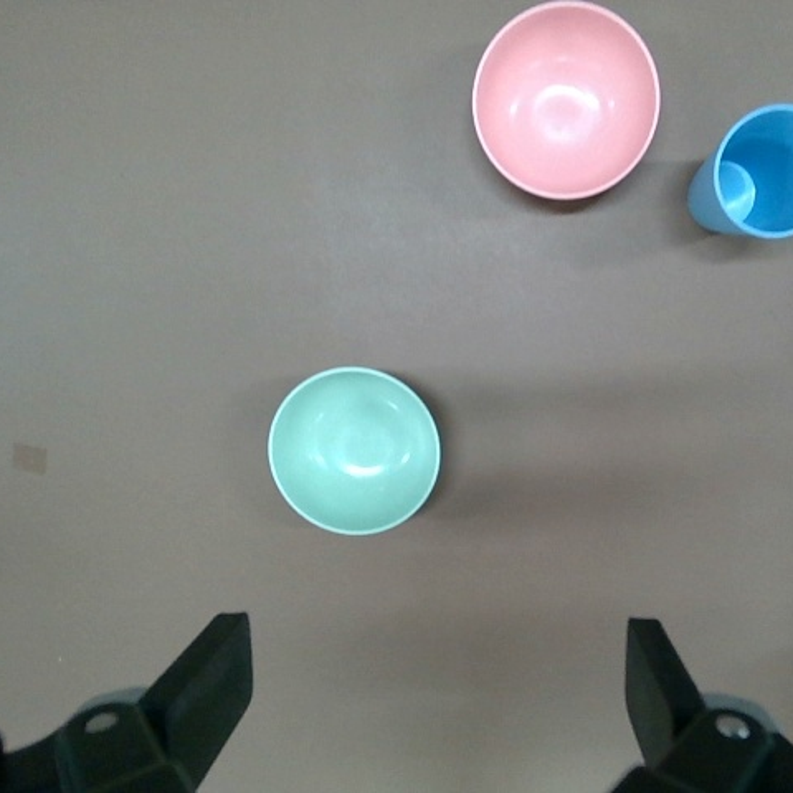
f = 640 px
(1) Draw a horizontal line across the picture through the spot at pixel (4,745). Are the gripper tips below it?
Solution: No
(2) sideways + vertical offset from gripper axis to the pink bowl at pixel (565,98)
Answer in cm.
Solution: Right: 7.6 cm, up: 25.3 cm
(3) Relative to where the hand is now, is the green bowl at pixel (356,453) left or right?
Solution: Left
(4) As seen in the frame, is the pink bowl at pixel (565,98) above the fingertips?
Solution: Yes
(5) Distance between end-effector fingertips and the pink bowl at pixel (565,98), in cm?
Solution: 44.8 cm
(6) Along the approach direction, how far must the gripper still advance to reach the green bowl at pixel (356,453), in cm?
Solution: 38.7 cm
